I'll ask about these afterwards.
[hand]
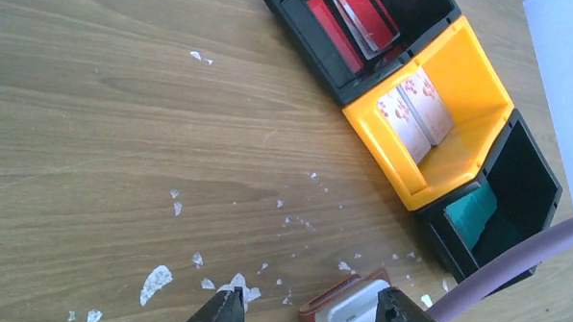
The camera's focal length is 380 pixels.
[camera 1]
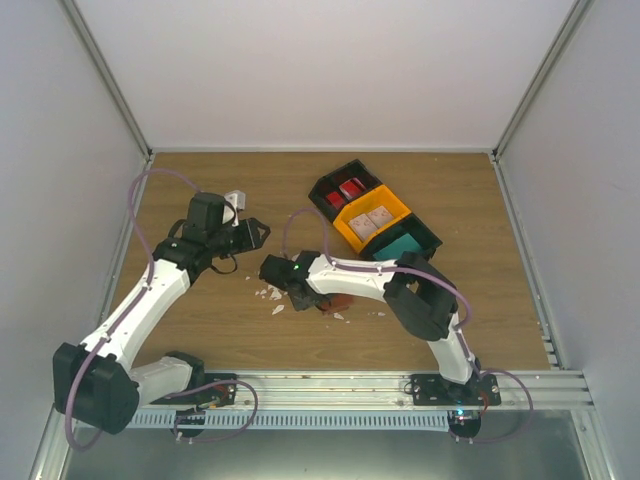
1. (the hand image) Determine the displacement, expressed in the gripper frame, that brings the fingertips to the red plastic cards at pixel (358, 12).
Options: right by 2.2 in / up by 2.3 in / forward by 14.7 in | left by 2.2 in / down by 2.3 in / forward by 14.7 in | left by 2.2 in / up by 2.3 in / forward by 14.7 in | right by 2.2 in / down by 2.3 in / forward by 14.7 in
right by 2.2 in / up by 2.3 in / forward by 14.7 in
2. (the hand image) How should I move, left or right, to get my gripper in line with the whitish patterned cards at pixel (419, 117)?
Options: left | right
right
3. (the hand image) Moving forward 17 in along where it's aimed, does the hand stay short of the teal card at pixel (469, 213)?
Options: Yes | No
No
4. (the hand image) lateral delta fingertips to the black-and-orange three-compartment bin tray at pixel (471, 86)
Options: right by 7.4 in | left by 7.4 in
right by 7.4 in
